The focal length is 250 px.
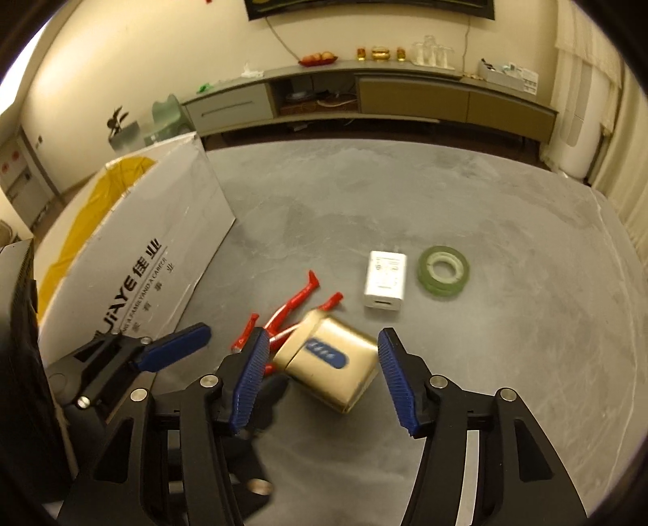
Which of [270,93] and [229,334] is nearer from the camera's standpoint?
[229,334]

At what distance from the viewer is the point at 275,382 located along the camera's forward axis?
123 millimetres

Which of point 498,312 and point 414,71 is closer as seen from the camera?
point 498,312

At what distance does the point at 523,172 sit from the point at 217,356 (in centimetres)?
48.4

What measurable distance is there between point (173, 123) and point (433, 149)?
1.89 m

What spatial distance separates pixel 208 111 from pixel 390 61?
1160mm

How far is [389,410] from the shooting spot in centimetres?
14.9

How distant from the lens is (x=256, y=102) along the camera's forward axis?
117.5 cm

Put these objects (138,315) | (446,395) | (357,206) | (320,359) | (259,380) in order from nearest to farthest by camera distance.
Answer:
(446,395) → (259,380) → (320,359) → (138,315) → (357,206)

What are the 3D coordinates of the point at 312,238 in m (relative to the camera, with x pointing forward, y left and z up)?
(0.253, 0.008, 0.030)

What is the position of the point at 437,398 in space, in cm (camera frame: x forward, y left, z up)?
(6.8, -3.8, -4.3)

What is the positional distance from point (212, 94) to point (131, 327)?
155.9cm

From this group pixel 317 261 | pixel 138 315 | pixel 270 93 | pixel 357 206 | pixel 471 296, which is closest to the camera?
pixel 138 315

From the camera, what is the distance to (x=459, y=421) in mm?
54

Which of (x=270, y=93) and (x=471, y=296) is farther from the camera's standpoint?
(x=270, y=93)

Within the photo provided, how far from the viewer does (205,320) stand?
0.21 metres

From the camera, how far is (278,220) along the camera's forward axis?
0.28 meters

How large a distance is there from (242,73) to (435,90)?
49.32 inches

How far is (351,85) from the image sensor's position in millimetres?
1246

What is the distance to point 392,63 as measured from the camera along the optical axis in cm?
98.7

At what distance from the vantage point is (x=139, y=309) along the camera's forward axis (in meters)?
0.16

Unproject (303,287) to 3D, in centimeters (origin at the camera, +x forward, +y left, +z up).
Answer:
(22.0, 1.5, -1.7)

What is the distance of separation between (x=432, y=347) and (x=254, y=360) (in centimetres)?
13.8
